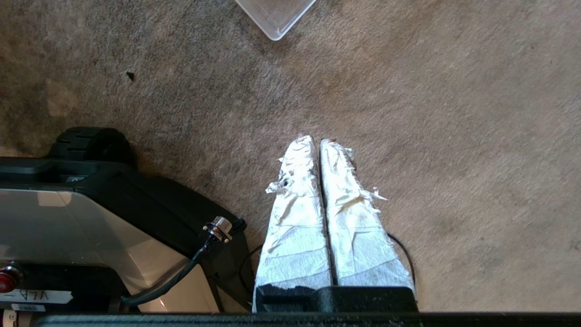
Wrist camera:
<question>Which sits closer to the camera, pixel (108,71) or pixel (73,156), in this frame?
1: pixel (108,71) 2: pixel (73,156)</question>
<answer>2</answer>
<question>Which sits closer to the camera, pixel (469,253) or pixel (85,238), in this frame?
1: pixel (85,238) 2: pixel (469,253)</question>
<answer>1</answer>
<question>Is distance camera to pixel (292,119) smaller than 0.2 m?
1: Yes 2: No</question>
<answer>2</answer>
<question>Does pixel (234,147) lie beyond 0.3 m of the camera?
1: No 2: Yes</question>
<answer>2</answer>
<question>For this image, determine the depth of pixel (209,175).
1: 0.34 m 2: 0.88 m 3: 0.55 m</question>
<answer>3</answer>
